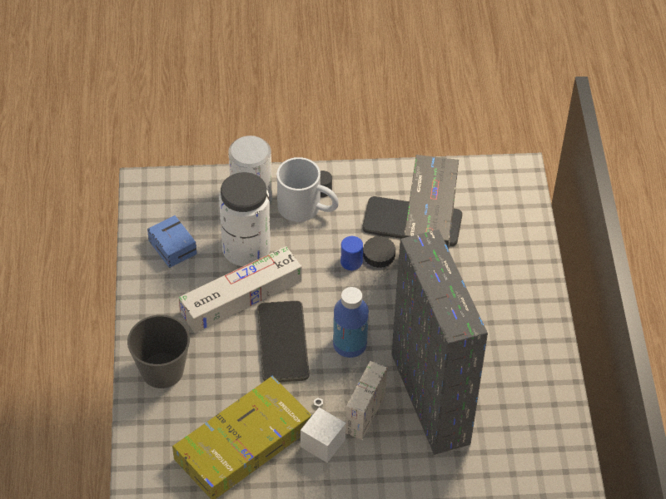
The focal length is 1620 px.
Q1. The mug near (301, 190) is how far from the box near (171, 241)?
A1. roughly 0.22 meters

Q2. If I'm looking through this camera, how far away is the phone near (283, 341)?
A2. roughly 2.43 meters

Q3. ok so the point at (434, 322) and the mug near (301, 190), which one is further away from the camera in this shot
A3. the mug near (301, 190)

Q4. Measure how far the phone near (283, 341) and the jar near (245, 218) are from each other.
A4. roughly 0.19 meters

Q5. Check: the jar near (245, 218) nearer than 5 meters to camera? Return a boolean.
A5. true

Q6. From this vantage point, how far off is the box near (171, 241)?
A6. roughly 2.52 meters

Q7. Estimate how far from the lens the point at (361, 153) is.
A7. roughly 3.48 meters

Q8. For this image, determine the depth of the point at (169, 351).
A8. roughly 2.42 meters

